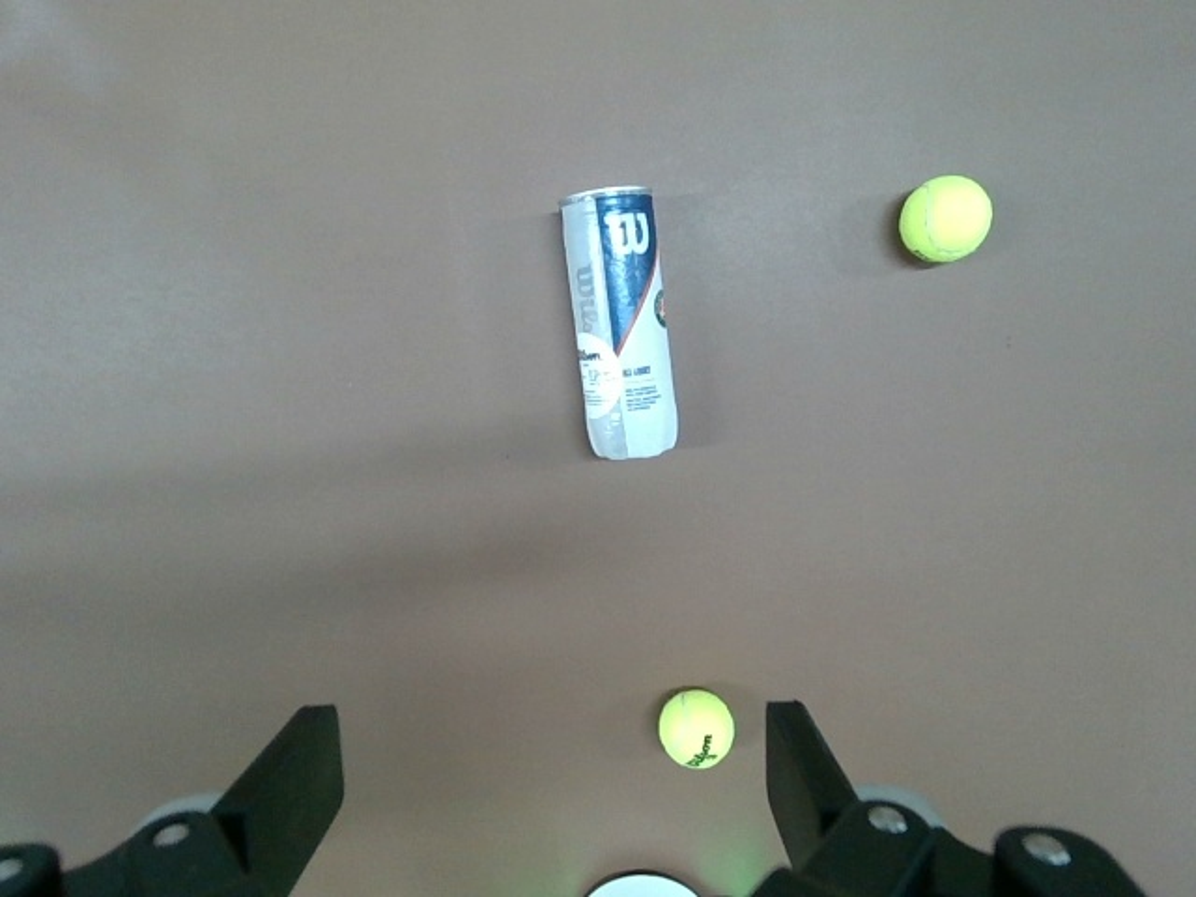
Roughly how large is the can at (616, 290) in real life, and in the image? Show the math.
True size: about 20.6 cm
Opposite edges: (604, 190), (637, 457)
Size in pixels = sqrt((637 - 604)^2 + (457 - 190)^2) = 269 px
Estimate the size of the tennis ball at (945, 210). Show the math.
True size: about 6.3 cm
Opposite edges: (945, 176), (945, 260)
Size in pixels = 260 - 176 = 84 px
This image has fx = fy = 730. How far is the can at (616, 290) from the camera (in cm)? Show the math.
Depth = focal length * true size / size in pixels = 730 * 20.6 / 269 = 55.9 cm
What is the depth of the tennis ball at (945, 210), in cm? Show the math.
Depth = focal length * true size / size in pixels = 730 * 6.3 / 84 = 54.8 cm
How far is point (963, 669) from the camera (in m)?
0.68
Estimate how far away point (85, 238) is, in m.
0.63
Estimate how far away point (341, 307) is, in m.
0.63
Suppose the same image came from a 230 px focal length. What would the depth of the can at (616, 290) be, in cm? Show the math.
Depth = focal length * true size / size in pixels = 230 * 20.6 / 269 = 17.6 cm
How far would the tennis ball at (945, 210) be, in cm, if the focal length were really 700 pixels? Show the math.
Depth = focal length * true size / size in pixels = 700 * 6.3 / 84 = 52.5 cm
